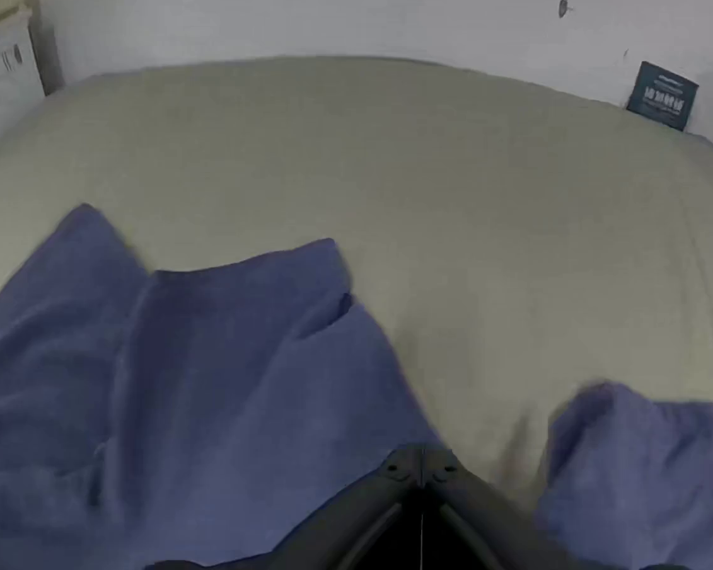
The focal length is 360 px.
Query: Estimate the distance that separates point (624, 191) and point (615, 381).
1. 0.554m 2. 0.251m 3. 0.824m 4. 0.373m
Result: 2
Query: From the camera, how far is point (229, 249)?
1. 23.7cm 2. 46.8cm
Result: 1
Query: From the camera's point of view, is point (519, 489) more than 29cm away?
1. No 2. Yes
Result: 1
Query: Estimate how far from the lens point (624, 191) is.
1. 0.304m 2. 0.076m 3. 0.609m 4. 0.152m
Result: 1
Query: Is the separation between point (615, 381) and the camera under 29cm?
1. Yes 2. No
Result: 1
